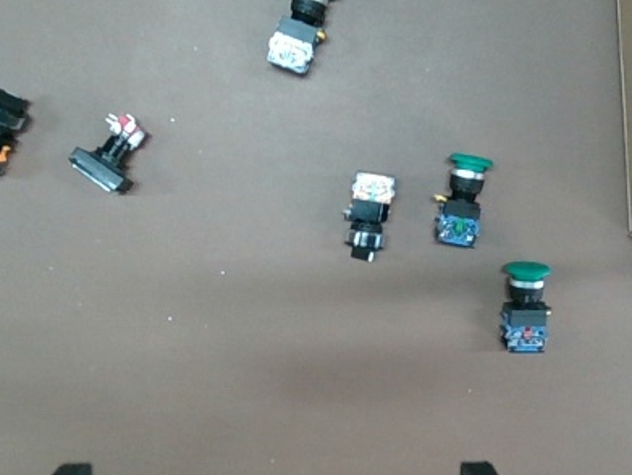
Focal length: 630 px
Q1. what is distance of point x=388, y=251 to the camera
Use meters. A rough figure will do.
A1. approx. 0.57m

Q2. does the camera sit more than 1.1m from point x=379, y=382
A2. no

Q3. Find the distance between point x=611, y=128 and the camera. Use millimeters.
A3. approx. 554mm

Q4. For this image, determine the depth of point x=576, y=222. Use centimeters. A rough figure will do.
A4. approx. 57cm

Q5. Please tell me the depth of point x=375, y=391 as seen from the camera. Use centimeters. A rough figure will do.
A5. approx. 59cm

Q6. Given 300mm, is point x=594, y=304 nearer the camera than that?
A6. no

